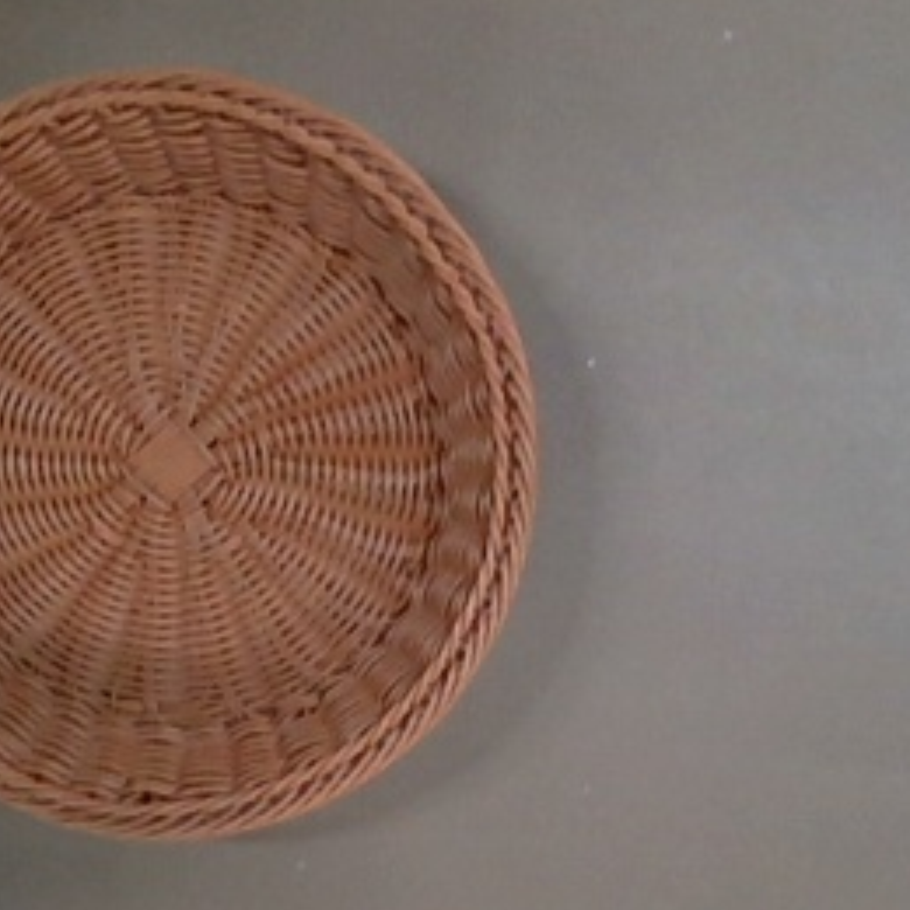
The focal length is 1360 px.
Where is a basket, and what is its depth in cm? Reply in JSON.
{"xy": [162, 386], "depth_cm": 55.6}
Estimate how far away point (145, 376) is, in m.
0.556
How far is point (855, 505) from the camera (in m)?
0.568
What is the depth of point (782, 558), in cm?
57.1
